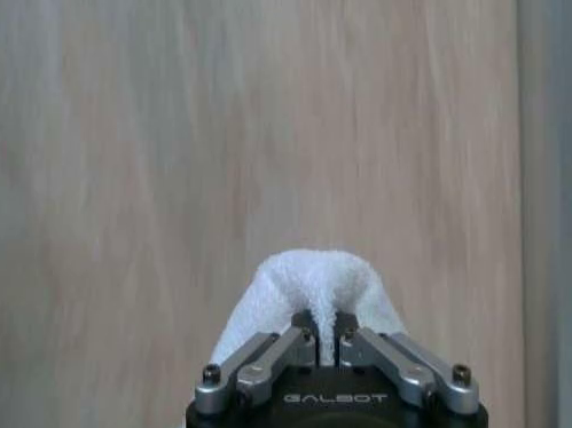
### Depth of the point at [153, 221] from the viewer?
approx. 11.3 inches

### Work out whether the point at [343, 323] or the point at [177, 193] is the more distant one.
the point at [177, 193]

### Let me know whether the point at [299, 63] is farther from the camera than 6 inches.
yes

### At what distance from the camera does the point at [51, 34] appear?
approx. 10.3 inches

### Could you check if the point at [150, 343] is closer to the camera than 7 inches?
no

